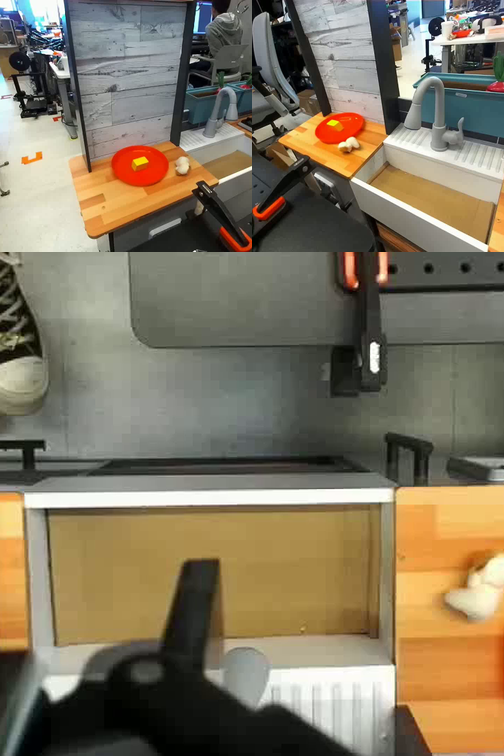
Please report how much more distance separates the camera from the wooden counter near x=442, y=694 than from pixel x=223, y=277. Answer: Approximately 6.7in.
How far is it from the wooden counter near x=442, y=694 over to pixel x=22, y=463? Answer: Approximately 26.4in.
Distance of pixel x=432, y=621 from the lens? Answer: Approximately 28.6in.
depth of pixel x=252, y=478 Answer: Approximately 31.8in.
what is distance of pixel x=244, y=707 to the camera Answer: Approximately 3.9in.
Which is the more distant of pixel x=108, y=591 and pixel x=313, y=318? Answer: Pixel x=108, y=591.
